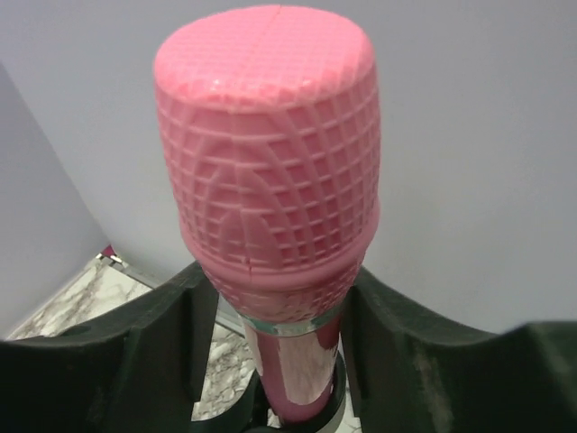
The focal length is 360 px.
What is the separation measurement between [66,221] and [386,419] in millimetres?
642

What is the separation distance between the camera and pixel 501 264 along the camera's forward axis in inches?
11.26

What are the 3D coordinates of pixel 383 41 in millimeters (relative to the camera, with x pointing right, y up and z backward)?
(59, 112, -223)

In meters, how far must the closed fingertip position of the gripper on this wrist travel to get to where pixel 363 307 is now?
0.058

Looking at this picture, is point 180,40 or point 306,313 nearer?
point 180,40

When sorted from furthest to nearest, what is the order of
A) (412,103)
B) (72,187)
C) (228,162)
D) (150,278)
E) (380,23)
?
(150,278)
(72,187)
(412,103)
(380,23)
(228,162)

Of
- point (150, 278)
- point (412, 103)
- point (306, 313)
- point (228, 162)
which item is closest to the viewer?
point (228, 162)

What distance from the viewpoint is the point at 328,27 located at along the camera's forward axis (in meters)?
0.068

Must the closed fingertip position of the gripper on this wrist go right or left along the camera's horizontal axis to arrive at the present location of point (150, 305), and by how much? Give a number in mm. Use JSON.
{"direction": "left", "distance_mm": 30}

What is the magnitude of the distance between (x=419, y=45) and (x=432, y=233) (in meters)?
0.151

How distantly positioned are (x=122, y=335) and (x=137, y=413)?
17 mm

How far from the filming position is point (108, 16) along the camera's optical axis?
0.312 m

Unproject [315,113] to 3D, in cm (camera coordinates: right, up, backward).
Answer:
(0.4, 1.7, -5.9)

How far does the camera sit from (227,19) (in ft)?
0.237

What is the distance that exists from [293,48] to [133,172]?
451mm

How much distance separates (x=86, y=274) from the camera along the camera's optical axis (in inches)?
24.69

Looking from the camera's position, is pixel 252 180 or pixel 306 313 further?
pixel 306 313

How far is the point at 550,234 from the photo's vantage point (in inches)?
9.92

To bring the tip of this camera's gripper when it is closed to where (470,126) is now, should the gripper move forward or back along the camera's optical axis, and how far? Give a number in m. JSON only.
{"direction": "forward", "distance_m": 0.082}

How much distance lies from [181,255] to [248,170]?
53.7cm

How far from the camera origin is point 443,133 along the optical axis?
242mm

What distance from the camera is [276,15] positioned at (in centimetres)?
7.3

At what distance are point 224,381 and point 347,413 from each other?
173mm

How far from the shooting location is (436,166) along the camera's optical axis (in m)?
0.260

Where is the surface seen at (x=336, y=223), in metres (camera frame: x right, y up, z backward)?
(0.009, -0.001, -0.074)

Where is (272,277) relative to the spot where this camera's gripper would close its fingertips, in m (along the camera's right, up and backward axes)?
(0.002, 0.007, 0.071)

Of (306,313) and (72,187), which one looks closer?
(306,313)
